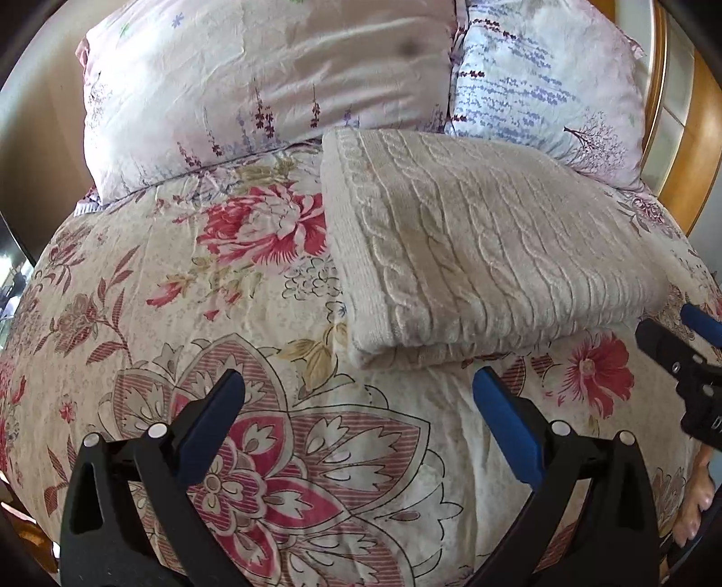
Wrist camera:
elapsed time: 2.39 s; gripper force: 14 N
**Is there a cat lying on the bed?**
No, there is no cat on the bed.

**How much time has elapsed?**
The elapsed time is 2.39 s.

**the spot at pixel (313, 193) further from lens than the floral bedspread located at (180, 316)
Reply YES or NO.**
YES

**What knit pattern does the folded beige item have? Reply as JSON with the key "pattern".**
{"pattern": "cable knit"}

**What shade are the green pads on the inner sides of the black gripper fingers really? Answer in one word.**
Blue

**Please identify which of the spot at pixel (477, 492) and the spot at pixel (159, 313) is nearest the camera.**
the spot at pixel (477, 492)

